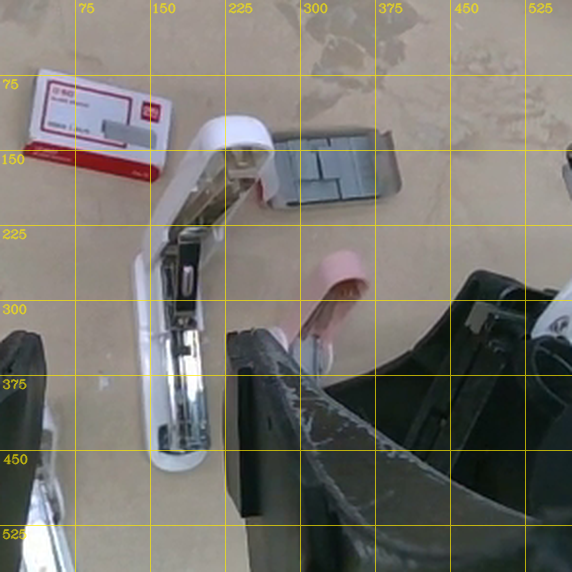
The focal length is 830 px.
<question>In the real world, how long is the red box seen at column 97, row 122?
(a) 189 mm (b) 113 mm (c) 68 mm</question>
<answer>(c) 68 mm</answer>
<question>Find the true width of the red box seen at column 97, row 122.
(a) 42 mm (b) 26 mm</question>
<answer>(a) 42 mm</answer>
